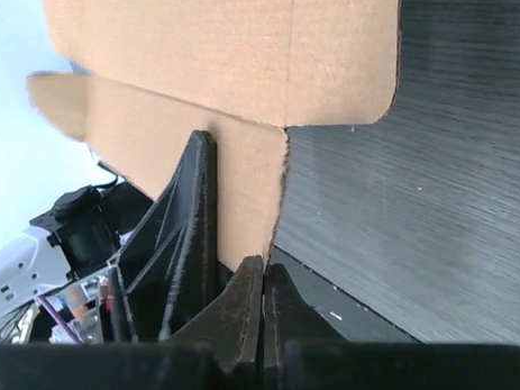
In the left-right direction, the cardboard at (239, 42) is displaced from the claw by 10 mm left.
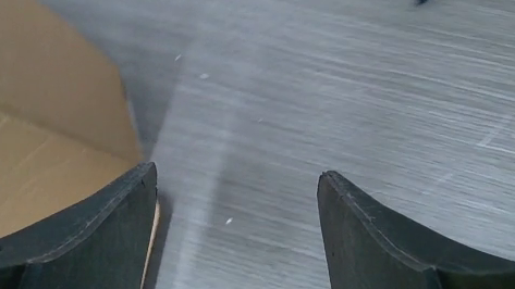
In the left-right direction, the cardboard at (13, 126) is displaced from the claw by 75 mm left.
